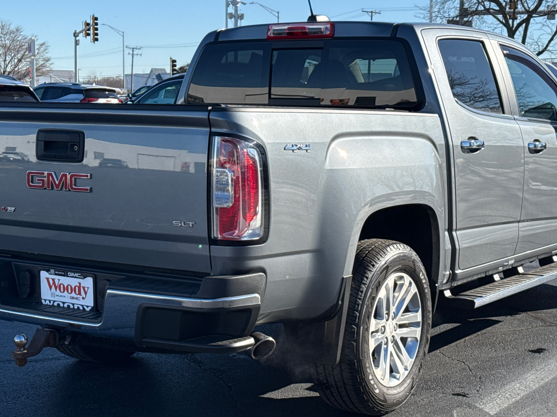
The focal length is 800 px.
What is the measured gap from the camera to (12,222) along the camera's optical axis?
148 inches

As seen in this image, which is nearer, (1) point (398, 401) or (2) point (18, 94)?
(1) point (398, 401)

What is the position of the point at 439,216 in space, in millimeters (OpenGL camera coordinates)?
(864, -42, -4314)

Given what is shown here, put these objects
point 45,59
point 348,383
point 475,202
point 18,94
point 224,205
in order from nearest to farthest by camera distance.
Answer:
point 224,205 < point 348,383 < point 475,202 < point 18,94 < point 45,59

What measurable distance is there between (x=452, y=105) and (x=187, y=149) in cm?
191

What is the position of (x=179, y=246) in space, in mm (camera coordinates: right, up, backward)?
(-404, -157, -3277)

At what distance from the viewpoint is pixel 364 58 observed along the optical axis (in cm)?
481

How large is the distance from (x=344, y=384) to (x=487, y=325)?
2.35 metres

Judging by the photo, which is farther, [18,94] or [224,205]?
[18,94]

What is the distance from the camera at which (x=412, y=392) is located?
14.2 ft

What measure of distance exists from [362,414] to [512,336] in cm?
193

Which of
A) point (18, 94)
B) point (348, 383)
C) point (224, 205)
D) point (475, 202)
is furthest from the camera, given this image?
point (18, 94)

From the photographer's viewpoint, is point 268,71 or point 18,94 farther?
point 18,94

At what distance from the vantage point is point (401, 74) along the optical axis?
15.2ft

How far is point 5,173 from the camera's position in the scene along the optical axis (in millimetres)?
3731

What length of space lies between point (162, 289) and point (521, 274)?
3.07 metres

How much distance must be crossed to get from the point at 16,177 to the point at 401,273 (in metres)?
1.93

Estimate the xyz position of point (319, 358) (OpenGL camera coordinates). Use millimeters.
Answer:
(189, -693, -3710)

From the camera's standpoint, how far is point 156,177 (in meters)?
3.29

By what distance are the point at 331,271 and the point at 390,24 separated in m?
1.84

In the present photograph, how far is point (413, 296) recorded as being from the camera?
4215 millimetres

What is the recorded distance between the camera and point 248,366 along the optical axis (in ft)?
15.9

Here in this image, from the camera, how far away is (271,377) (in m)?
4.66
